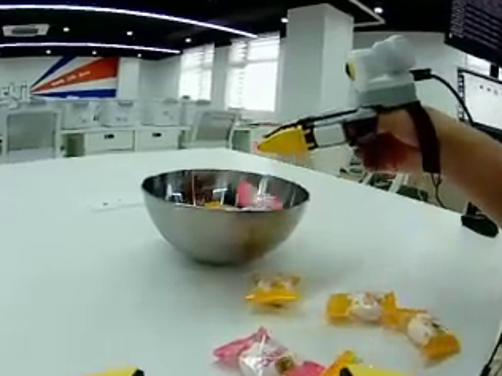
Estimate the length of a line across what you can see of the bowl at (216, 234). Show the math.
Real span ≈ 15.6 cm
Edge pixels: (151, 217), (301, 217)
Span in pixels = 301 - 151 = 150 px
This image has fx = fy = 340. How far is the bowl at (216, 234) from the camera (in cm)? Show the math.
Distance from the camera = focal length · real span / span in pixels = 340 · 15.6 / 150 = 35.4 cm
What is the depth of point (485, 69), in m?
3.445
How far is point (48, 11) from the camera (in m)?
4.348
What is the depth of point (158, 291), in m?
0.329
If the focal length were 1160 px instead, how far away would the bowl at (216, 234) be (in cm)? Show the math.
Distance from the camera = focal length · real span / span in pixels = 1160 · 15.6 / 150 = 120.6 cm
